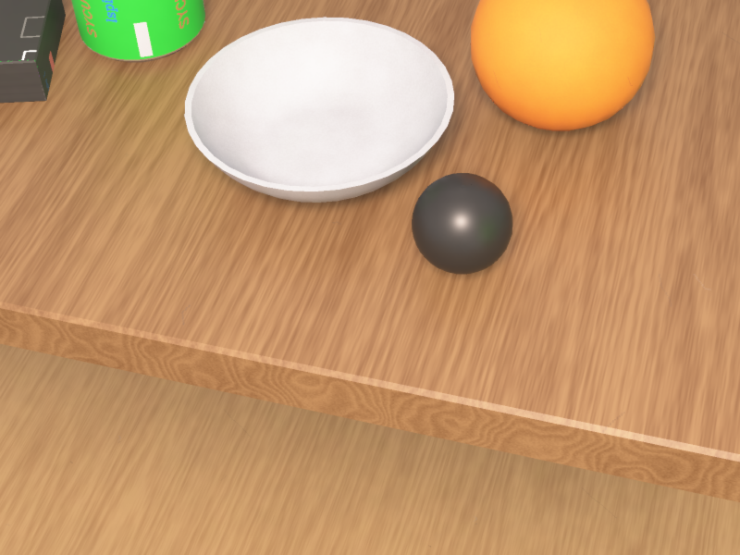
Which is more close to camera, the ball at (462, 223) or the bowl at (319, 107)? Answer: Of the ball at (462, 223) and the bowl at (319, 107), the shallower in depth is the ball.
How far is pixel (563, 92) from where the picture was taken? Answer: The depth of pixel (563, 92) is 0.586 m.
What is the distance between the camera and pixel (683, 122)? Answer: Looking through the camera, pixel (683, 122) is about 0.633 m away.
